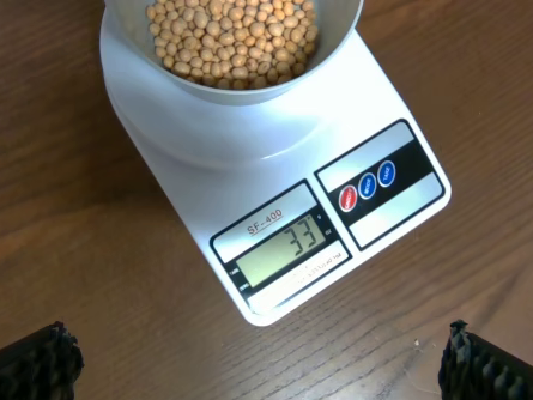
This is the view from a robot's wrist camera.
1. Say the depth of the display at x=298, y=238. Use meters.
0.227 meters
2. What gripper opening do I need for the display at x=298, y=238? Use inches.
0.7 inches
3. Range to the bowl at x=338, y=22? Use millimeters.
194 millimeters
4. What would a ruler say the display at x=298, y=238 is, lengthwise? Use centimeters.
5.1 centimeters
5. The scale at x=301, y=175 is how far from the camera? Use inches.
9.0 inches
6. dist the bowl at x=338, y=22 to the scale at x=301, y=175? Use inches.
3.2 inches
